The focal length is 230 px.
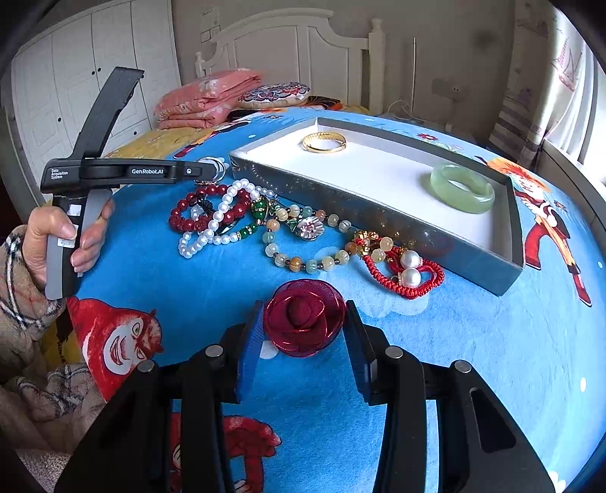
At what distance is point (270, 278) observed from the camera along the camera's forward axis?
0.155m

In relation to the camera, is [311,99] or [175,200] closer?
[175,200]

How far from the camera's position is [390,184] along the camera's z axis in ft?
0.735

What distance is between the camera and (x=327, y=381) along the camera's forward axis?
10.6cm

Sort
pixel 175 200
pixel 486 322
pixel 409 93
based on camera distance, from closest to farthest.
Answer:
pixel 486 322
pixel 175 200
pixel 409 93

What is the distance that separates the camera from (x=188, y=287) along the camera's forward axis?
0.153 meters

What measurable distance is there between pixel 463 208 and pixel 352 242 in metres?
0.126

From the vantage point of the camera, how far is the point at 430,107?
36.04 inches

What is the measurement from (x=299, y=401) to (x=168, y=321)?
0.330ft

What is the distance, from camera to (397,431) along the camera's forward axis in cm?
4.1

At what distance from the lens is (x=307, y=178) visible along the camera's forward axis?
182 mm

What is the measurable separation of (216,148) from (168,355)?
33.4 cm

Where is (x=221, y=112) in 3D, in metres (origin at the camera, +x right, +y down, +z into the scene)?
(-0.471, -0.778, 1.092)

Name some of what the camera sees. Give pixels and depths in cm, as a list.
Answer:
- dark red fabric rose brooch [303,322]: 10.6 cm

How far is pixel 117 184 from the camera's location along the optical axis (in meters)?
0.124

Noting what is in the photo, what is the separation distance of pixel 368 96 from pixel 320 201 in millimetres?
1218

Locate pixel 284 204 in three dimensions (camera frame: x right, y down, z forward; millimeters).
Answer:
(-18, -41, 209)

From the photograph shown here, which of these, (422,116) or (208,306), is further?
(422,116)
